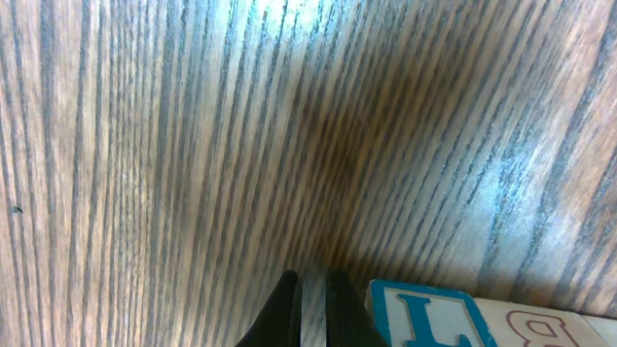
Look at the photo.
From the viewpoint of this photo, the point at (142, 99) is 8.5 centimetres away.
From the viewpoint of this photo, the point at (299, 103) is 8.0 centimetres away.
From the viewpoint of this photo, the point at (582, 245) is 8.3 centimetres away.
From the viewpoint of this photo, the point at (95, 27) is 8.1 centimetres away.
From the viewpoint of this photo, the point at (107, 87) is 8.6 centimetres away.
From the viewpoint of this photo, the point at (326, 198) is 8.8 centimetres away.
